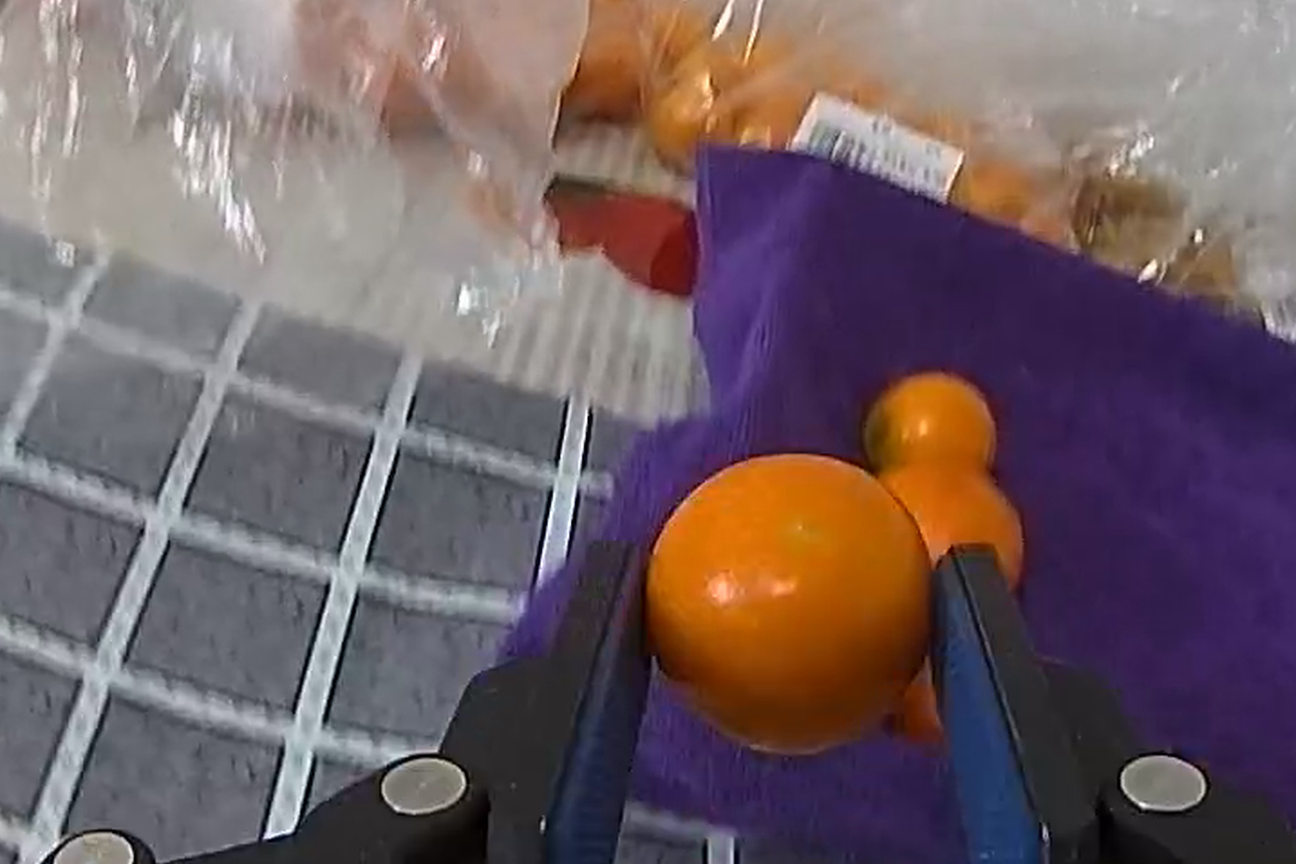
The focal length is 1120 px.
Input: With the gripper fingers opening to 0.04 meters, is the orange at (790, 573) narrow enough to fit between them?
Output: Yes
Input: left or right: which way does the orange at (790, 573) go to reach the purple cloth at (1253, 534)?
Output: Right
Input: Is the orange at (790, 573) farther from the camera or closer to it than the purple cloth at (1253, 534)?
Output: Closer
